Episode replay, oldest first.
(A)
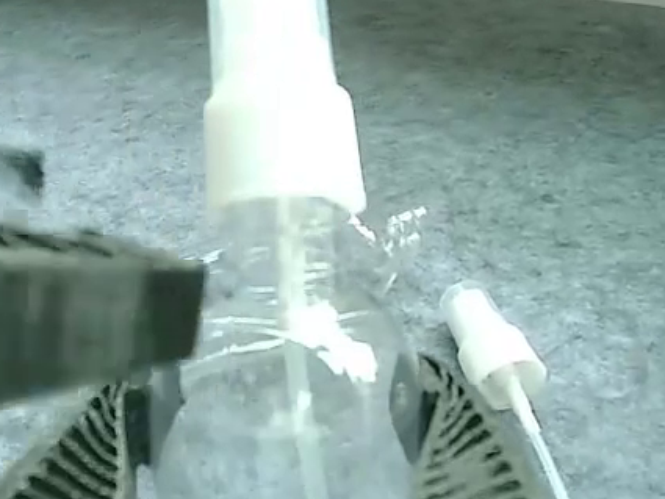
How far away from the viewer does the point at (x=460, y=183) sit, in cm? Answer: 30.8 cm
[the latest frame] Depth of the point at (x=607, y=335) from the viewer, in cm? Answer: 24.6 cm
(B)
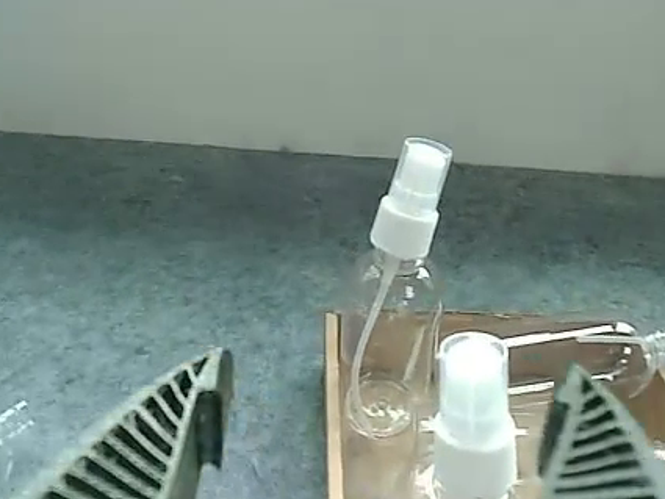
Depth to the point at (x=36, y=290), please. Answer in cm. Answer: 38.4 cm
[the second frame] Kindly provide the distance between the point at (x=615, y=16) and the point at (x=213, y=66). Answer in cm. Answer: 25.0 cm
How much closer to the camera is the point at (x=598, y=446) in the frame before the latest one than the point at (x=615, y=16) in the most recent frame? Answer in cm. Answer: 21.6 cm
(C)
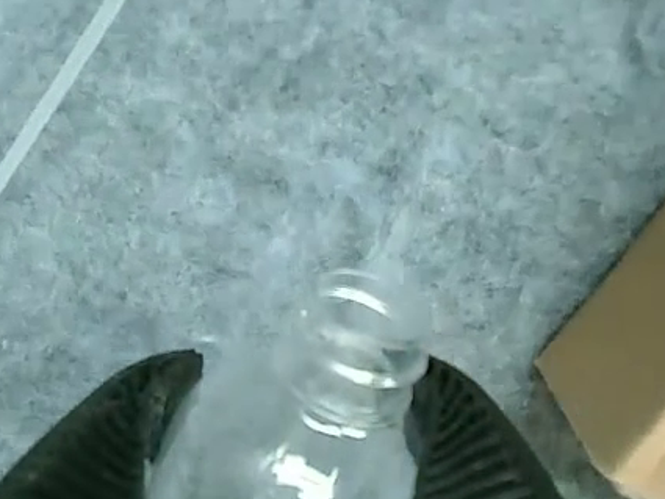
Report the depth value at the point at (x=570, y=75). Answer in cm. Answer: 14.2 cm
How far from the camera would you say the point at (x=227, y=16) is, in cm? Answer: 13.6 cm
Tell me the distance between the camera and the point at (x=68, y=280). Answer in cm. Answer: 15.3 cm
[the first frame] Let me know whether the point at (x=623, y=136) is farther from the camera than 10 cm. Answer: Yes
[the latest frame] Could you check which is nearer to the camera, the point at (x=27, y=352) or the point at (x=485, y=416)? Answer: The point at (x=485, y=416)
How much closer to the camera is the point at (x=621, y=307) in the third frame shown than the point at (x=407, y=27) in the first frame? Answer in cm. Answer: 26.8 cm
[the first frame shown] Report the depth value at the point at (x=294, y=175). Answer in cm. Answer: 10.4 cm
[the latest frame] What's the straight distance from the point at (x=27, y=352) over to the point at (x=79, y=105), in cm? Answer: 5.9 cm
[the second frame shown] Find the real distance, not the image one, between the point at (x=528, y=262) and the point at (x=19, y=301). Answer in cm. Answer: 29.4 cm
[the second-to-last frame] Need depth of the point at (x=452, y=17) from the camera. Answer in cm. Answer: 43.4 cm
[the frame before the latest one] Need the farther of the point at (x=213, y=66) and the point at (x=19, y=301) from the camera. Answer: The point at (x=213, y=66)
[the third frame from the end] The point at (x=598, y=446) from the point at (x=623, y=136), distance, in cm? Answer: 16.2 cm
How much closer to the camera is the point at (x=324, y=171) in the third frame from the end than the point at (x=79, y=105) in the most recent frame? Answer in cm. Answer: 3.5 cm
